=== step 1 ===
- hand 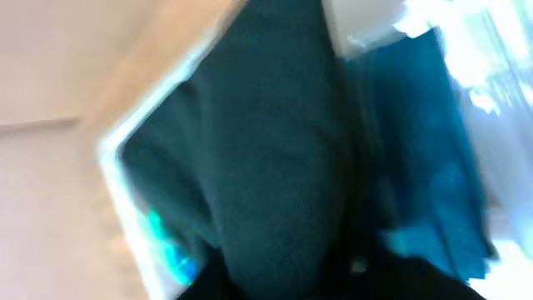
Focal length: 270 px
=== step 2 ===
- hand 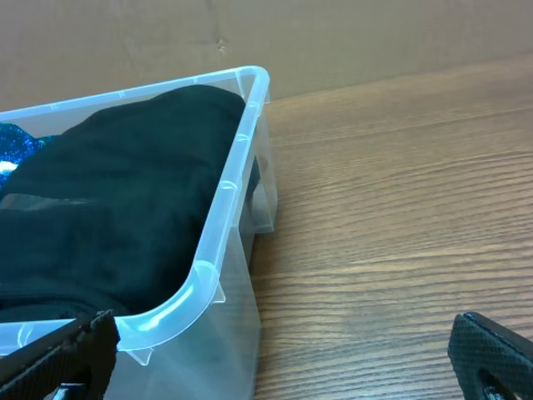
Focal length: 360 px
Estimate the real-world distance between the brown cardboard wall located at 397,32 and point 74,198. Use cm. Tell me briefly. Straight line: 51.8 cm.
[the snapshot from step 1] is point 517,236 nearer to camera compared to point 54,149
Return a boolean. True
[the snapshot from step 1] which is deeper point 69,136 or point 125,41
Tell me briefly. The more distant is point 69,136.
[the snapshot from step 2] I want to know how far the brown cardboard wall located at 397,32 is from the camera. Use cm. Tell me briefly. I'd estimate 54.3 cm.
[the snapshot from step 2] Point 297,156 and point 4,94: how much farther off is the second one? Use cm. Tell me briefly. Just about 19.3 cm.
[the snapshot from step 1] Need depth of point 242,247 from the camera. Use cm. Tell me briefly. Depth: 7.4 cm.
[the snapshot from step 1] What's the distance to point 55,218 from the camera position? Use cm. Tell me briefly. Around 81.6 cm.
